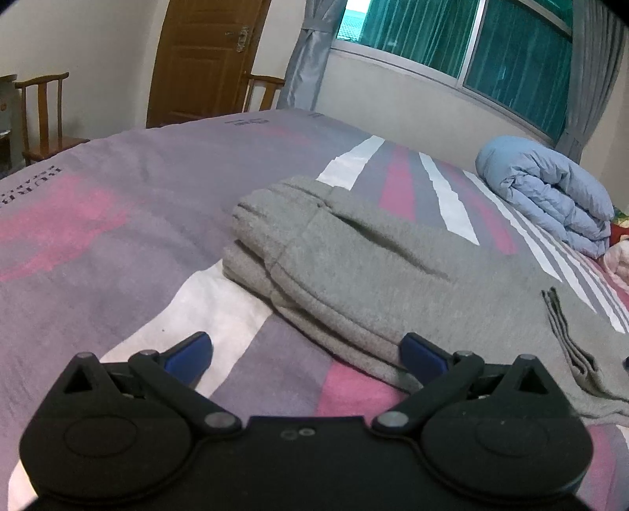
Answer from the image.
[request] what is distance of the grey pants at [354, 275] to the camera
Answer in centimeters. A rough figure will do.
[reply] 18 cm.
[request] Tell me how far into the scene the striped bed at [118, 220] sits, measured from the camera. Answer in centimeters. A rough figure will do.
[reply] 19 cm.
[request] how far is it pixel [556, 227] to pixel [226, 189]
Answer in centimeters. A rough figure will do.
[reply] 95 cm.
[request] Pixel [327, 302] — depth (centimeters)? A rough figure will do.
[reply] 15 cm.
